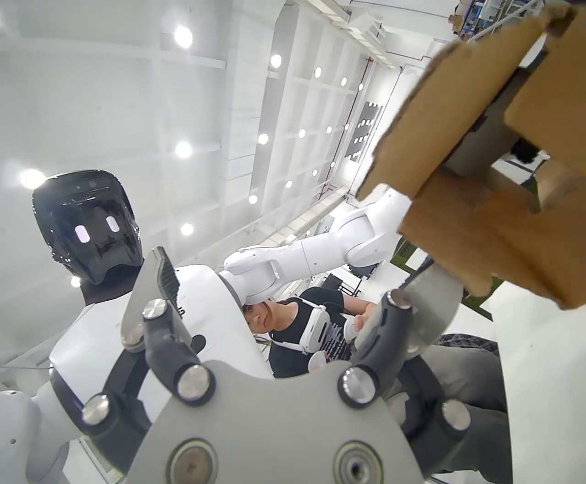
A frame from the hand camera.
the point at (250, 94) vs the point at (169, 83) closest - The point at (169, 83)
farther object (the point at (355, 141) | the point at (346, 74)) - The point at (355, 141)
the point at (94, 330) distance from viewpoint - 0.29 m
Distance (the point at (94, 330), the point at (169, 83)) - 4.18 m
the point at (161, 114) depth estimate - 3.40 m
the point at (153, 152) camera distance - 3.53 m
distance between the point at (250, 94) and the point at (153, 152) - 2.05 m
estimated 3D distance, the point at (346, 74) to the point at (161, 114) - 4.72 m
